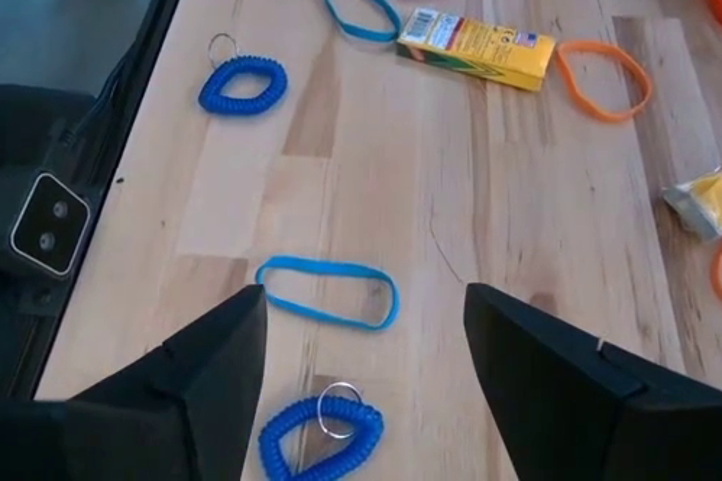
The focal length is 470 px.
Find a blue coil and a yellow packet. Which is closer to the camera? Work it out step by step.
Blue coil: at (223, 105), depth ≈ 30.0 cm
Yellow packet: at (718, 200), depth ≈ 23.6 cm
Compare the depths: 23.6 < 30.0
Answer: yellow packet
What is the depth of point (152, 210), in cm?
27.7
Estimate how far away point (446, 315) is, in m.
0.24
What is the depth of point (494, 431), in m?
0.22
